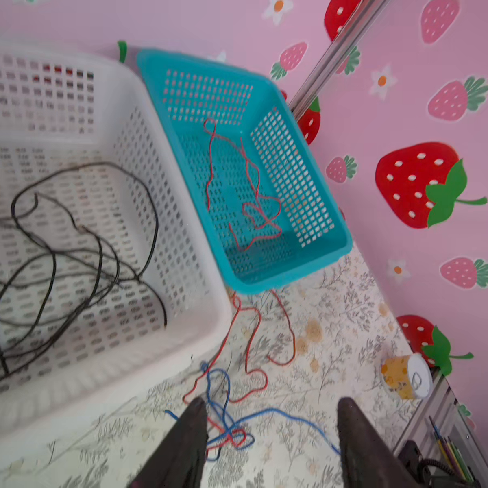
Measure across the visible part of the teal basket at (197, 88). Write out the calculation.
Actual size ≈ 35.3 cm
Edges: (208, 60), (296, 279)
Apparent size = √((296 - 208)² + (279 - 60)²) = 236 px
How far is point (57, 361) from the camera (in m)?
0.28
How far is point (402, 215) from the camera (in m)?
0.63
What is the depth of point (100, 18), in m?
0.37
